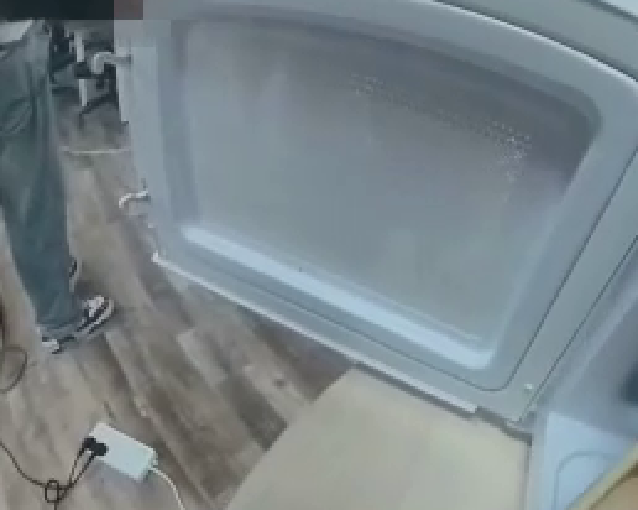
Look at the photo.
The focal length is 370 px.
Where along the depth axis is the spot at <612, 298>, counting from the camera? Give it in metres.
0.144

How far does the spot at <253, 422> lie from the point of view of this shot? Give it in metres.
1.067

Identify the one closer to the camera: the spot at <315, 370> or the spot at <357, 288>.
spot at <357, 288>

How far is the spot at <629, 392> away from the spot at <357, 288>? Give it in metres.
0.191

What's the range from the camera to the spot at <619, 172>? Give it in metres.
0.126

